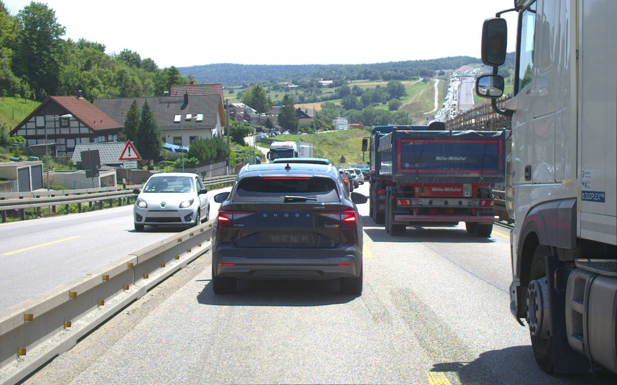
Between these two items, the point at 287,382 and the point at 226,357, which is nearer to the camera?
the point at 287,382

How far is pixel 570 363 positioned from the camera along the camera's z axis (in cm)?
760

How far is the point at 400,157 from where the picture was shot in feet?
81.9

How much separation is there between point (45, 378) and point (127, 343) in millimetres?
1665

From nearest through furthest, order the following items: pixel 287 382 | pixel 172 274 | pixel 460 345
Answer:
1. pixel 287 382
2. pixel 460 345
3. pixel 172 274

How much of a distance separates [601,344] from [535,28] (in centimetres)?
298

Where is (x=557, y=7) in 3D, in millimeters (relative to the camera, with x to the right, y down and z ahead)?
(1825, -1310, 8013)

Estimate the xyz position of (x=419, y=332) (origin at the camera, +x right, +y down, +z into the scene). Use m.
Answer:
(1.07, 1.35, 10.37)

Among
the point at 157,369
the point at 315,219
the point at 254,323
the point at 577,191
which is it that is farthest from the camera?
the point at 315,219

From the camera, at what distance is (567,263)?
7709mm

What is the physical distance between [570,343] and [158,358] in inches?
129

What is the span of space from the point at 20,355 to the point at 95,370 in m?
0.78

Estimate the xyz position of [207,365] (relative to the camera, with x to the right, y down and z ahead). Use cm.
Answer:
(-78, 138, 861)

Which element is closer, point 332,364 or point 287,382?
point 287,382

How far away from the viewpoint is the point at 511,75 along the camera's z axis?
8.82 m

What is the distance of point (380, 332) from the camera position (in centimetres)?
1038

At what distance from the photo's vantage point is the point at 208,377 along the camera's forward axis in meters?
8.10

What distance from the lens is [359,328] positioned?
10629 mm

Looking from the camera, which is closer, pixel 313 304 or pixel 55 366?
pixel 55 366

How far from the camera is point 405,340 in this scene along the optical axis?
389 inches

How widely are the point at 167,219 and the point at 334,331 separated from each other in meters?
18.2

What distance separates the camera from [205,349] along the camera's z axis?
9.44 m

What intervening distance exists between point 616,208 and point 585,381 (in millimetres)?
1653
